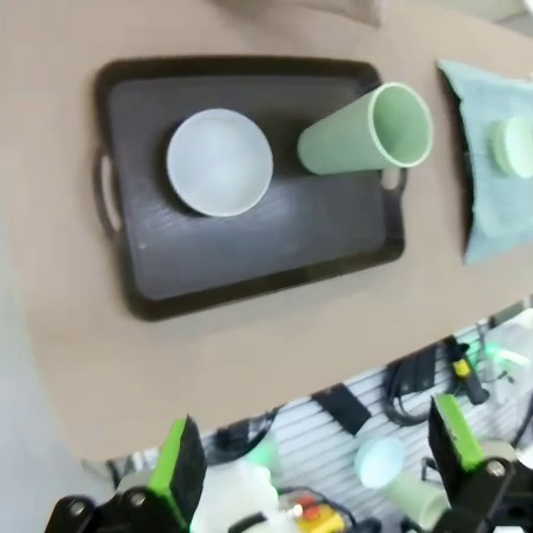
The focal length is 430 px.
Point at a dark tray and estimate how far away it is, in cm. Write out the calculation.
Pixel: (318, 227)
Edge pixels: (218, 57), (275, 290)
Size in pixels = sqrt((275 - 218)**2 + (290 - 57)**2) = 240 px
Actual size ~ 31.2 cm
Depth = focal length * actual size / size in pixels = 430 * 31.2 / 240 = 55.9 cm
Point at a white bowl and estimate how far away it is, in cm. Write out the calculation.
Pixel: (218, 150)
Edge pixels: (167, 162), (272, 162)
Size in pixels = 272 - 167 = 105 px
Actual size ~ 12.4 cm
Depth = focal length * actual size / size in pixels = 430 * 12.4 / 105 = 50.8 cm
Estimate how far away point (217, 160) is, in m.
0.483
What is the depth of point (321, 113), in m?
0.588
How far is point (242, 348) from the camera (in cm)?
55.4
